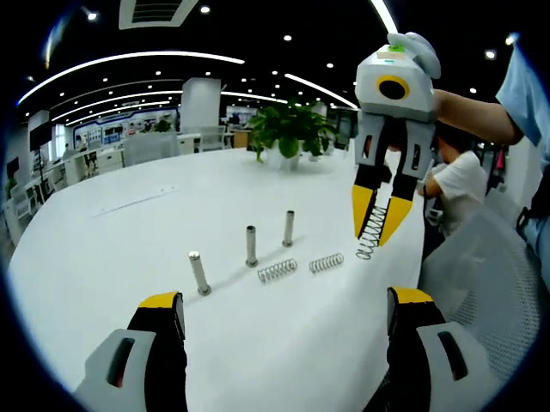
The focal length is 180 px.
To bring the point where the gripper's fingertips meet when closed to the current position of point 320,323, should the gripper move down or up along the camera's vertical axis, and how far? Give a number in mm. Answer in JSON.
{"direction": "down", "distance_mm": 66}

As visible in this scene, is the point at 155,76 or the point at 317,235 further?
the point at 155,76

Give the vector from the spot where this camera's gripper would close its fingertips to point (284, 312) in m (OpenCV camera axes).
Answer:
(-0.002, 0.057, 0.063)

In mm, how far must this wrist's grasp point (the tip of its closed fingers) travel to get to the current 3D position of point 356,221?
93

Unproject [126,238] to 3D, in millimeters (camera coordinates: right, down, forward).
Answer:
(-291, 55, 245)

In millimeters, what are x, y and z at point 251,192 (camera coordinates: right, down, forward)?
(-84, -43, 485)

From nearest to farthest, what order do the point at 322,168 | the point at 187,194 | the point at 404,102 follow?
the point at 404,102, the point at 187,194, the point at 322,168

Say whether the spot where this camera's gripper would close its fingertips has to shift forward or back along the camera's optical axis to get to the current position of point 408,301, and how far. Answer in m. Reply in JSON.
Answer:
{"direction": "back", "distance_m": 0.043}

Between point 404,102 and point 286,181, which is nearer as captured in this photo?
point 404,102

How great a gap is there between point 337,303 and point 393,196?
13.9 cm

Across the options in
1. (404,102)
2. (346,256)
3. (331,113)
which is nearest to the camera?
(404,102)

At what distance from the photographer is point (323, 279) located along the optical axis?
0.229 m

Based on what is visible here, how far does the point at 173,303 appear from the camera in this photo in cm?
7.9

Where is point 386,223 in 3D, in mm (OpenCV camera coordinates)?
(92, 13, 143)

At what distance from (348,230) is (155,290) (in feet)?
1.138

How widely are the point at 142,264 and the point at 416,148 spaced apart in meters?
0.371

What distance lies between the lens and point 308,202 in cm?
46.1

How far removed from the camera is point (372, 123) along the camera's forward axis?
0.517 feet

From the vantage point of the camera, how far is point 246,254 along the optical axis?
26.3cm

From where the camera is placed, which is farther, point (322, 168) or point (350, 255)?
point (322, 168)

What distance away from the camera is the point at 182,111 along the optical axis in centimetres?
434.6

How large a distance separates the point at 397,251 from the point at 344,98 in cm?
660.1

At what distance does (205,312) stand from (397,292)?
183mm

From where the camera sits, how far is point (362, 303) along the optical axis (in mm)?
190

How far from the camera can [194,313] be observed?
0.522 ft

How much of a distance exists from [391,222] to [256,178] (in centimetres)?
50.5

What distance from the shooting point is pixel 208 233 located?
0.302m
